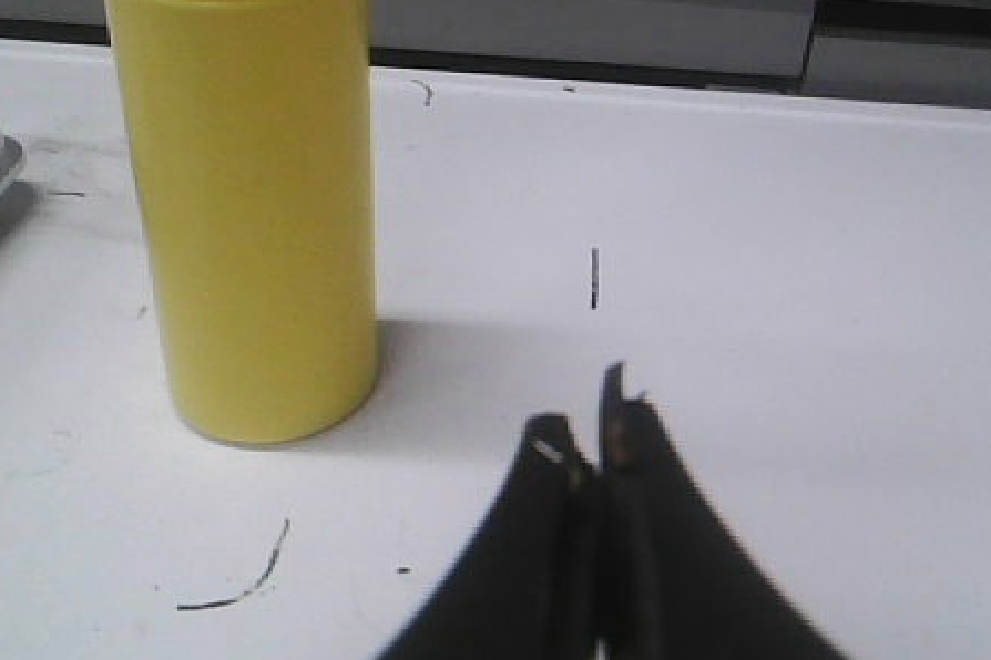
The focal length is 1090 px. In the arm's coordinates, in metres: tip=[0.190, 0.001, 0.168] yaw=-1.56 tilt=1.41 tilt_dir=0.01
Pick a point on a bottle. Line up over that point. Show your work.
Bottle: at (251, 122)
Going straight down, the gripper lands: below the image
Gap right in the image ≈ -0.081 m
Gap up in the image ≈ 0.153 m
Image right, in the arm's axes = (cos(yaw), sin(yaw)) = (cos(-1.56), sin(-1.56)) = (0.011, -1.000)
Image up, in the arm's axes = (-sin(yaw), cos(yaw)) = (1.000, 0.011)
Move = gap right × image right + gap up × image up = -0.081 × (0.011, -1.000) + 0.153 × (1.000, 0.011) = (0.152, 0.083) m
Target = tip + move = (0.190, 0.001) + (0.152, 0.083) = (0.342, 0.084) m
Length of the move = √(0.152² + 0.083²) = 0.173 m
Already lined up (within 0.02 m)? 0.173 ≥ 0.02, so no
